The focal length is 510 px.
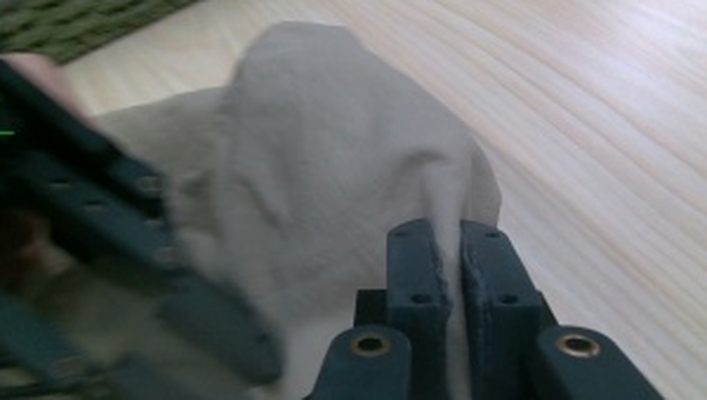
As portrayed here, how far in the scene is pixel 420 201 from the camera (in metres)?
0.136

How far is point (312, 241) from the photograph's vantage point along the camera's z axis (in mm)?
151

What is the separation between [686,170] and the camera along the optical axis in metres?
0.183

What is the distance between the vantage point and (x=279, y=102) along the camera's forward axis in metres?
0.178

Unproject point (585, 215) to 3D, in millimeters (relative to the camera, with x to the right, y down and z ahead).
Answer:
(85, 6, 181)

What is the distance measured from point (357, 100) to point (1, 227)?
113 millimetres

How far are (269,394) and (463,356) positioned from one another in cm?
7.4

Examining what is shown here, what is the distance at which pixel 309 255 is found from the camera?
0.492ft

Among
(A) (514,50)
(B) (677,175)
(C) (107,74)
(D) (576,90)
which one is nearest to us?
(B) (677,175)

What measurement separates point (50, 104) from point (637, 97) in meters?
0.214

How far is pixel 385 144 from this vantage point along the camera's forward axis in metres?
0.159

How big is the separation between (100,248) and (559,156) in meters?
0.165

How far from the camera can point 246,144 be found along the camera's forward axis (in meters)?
0.179

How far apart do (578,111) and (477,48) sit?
0.064 m

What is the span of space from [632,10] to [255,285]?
22.4cm

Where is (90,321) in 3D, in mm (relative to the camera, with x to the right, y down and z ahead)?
(-96, 45, 194)

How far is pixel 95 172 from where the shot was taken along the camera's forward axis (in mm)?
156

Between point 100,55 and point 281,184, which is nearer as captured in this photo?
point 281,184

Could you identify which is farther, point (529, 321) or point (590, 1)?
point (590, 1)

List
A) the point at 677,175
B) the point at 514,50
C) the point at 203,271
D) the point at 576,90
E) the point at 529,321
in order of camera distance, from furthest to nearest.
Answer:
the point at 514,50 → the point at 576,90 → the point at 677,175 → the point at 203,271 → the point at 529,321

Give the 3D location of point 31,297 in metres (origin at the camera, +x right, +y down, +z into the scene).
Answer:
(-0.123, 0.038, 0.206)

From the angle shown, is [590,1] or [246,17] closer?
[590,1]

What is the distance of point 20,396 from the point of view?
0.126 m
